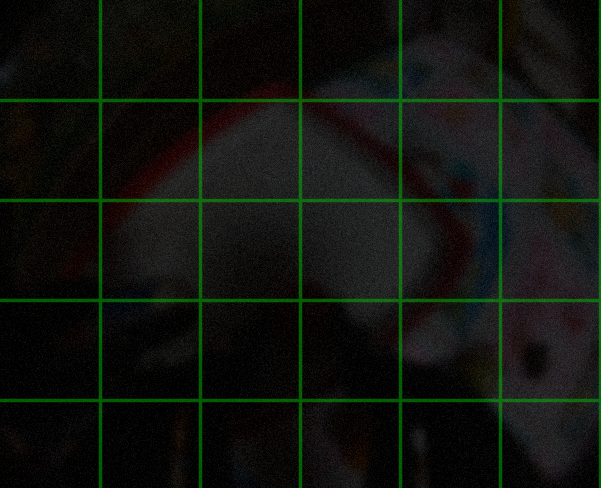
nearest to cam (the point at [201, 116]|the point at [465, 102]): the point at [465, 102]
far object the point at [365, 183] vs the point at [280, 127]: the point at [280, 127]
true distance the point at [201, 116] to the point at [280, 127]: 771 millimeters
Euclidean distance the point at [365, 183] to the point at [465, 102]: 185 millimeters
